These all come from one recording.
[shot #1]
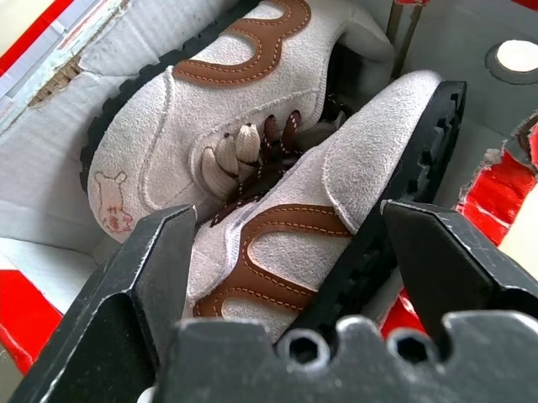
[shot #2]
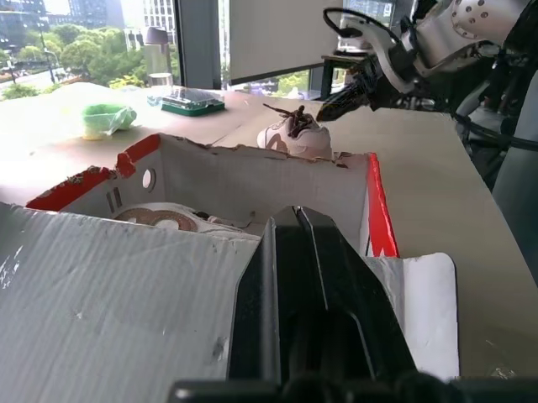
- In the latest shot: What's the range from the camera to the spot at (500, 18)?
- 304mm
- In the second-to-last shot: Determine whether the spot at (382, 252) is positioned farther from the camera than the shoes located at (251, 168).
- no
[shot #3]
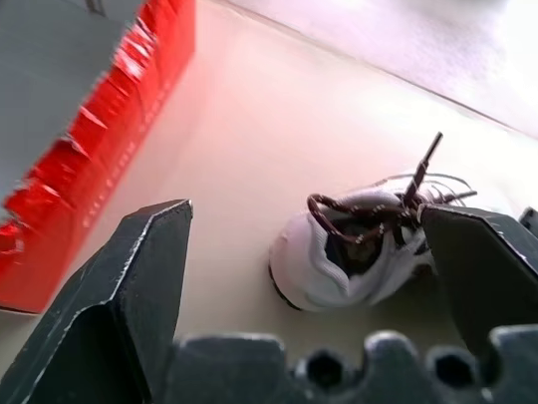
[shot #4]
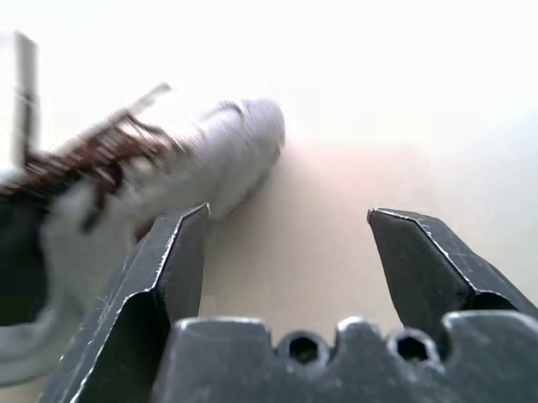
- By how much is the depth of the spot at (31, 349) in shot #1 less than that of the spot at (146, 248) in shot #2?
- 45mm
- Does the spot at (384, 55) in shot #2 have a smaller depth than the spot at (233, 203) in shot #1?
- no
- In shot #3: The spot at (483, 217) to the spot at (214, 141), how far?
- 193mm
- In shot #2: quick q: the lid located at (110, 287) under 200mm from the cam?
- yes
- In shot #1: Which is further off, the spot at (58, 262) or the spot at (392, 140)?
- the spot at (58, 262)
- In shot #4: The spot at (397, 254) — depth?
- 87mm
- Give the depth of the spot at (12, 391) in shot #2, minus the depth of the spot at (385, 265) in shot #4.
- 21mm
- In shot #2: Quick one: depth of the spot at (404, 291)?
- 123mm
